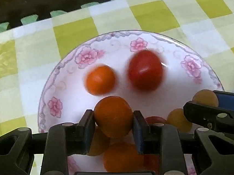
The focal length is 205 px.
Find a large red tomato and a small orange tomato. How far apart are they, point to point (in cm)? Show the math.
Large red tomato: at (145, 70), depth ≈ 20.2 cm
Small orange tomato: at (101, 80), depth ≈ 20.1 cm
Gap across the image ≈ 4.5 cm
Depth gap = 20.2 - 20.1 = 0.1 cm
Straight-line distance = sqrt(gap across the image^2 + depth gap^2) = sqrt(4.5^2 + 0.1^2) = 4.5 cm
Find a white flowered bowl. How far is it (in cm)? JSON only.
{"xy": [67, 70], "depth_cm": 19.9}
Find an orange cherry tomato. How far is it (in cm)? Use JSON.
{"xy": [113, 114], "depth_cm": 13.8}
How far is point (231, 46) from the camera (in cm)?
25.9
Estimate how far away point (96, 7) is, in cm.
28.3
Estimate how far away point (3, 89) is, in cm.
21.5
